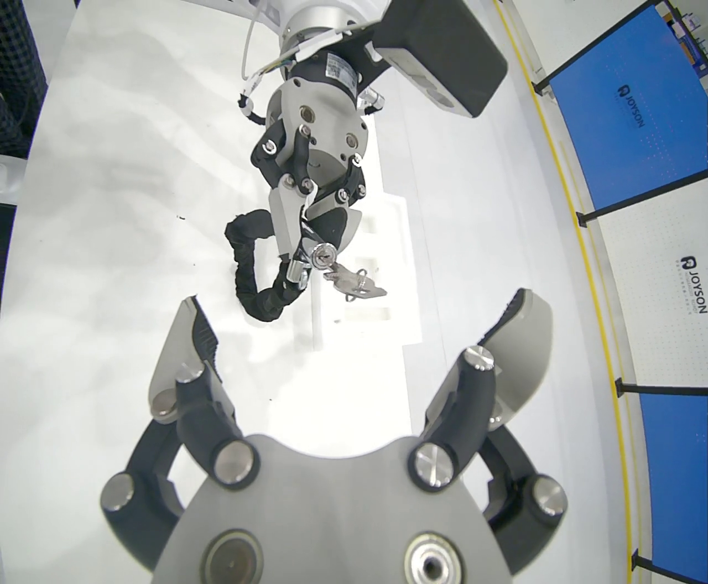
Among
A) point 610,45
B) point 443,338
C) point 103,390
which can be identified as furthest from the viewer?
point 610,45

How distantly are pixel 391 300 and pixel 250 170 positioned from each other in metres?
0.349

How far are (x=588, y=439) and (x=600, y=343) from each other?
74.6 centimetres

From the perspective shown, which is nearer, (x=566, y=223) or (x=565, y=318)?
(x=565, y=318)

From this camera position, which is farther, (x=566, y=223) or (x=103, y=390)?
(x=566, y=223)

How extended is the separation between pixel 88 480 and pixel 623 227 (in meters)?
2.981

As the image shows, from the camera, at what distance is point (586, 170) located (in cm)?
193.2

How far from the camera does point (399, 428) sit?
489mm

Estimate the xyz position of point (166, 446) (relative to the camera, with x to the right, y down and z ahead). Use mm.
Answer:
(-54, 50, 75)

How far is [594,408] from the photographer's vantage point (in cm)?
178.6

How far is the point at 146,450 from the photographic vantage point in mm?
72

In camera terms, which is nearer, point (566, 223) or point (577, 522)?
point (577, 522)

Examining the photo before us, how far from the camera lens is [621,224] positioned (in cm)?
190.4

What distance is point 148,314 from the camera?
364 millimetres

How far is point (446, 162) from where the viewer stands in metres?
1.656

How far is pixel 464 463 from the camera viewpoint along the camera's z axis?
6.0 cm

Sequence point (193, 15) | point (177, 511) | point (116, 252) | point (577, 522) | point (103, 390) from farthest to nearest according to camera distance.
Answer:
point (577, 522), point (193, 15), point (116, 252), point (103, 390), point (177, 511)

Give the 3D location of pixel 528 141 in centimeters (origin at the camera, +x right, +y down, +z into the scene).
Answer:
(150.3, -113.6, 213.8)

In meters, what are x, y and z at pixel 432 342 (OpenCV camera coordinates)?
(0.418, 0.321, 1.314)

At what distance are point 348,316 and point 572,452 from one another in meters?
2.133

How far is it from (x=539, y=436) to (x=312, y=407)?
5.704ft

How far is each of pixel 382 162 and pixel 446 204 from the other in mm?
461

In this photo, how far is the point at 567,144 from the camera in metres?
2.098
